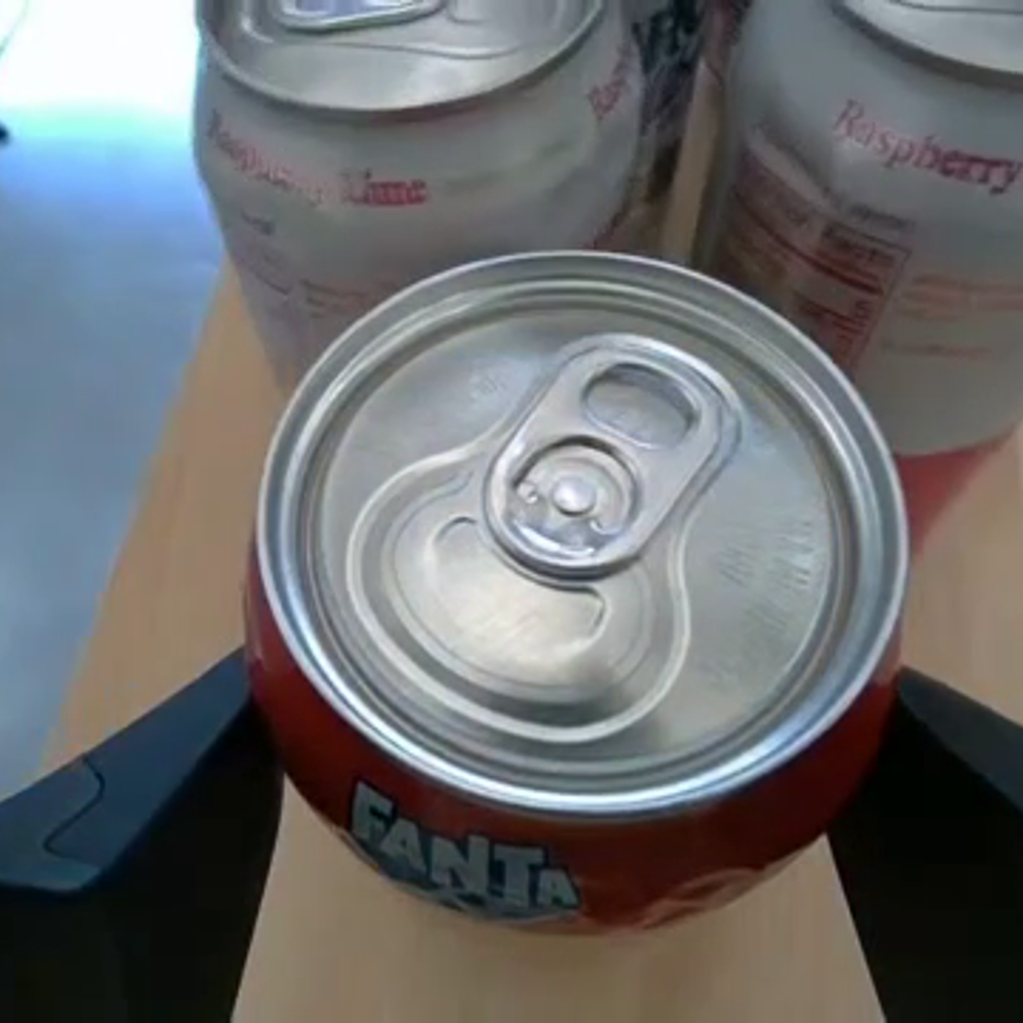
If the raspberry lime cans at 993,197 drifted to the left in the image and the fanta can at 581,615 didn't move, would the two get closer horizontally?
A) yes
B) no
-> A)
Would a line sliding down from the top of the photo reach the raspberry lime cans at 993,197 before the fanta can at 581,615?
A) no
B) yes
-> B)
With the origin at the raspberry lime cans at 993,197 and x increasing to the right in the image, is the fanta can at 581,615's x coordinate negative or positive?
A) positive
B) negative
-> B)
